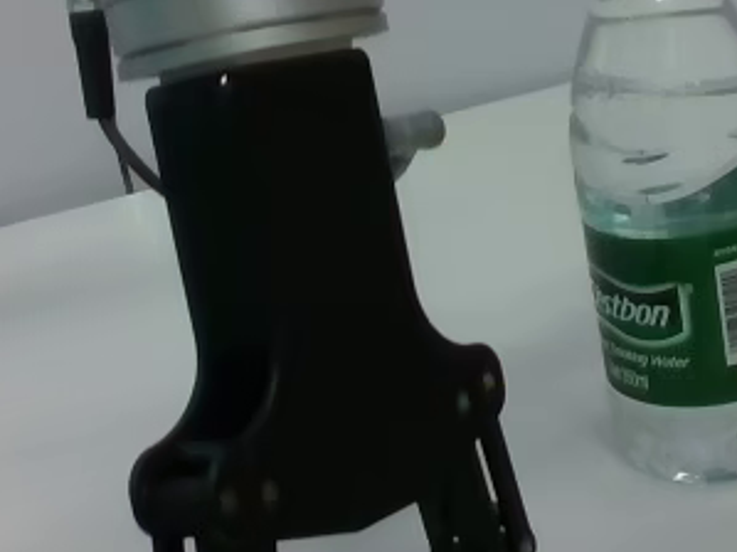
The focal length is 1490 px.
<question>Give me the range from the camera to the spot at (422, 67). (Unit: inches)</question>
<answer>About 34.5in from the camera.</answer>
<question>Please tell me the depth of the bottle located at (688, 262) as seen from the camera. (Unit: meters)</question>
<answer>Roughly 0.410m.</answer>
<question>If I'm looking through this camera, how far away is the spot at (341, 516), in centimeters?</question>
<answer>28.7cm.</answer>
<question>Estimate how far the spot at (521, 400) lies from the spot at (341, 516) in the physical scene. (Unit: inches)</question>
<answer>~9.8in</answer>
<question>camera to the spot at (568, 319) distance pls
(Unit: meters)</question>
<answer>It's 0.583m away.</answer>
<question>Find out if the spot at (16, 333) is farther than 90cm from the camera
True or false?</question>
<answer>false</answer>
